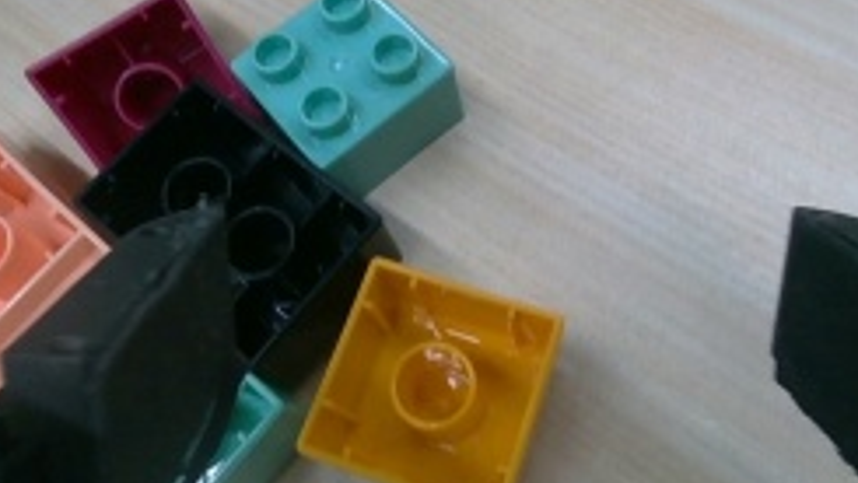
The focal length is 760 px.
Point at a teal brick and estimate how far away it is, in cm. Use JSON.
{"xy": [348, 75], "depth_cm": 14.2}
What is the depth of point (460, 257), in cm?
14.4
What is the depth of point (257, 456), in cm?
12.2
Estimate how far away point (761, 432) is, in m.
0.12
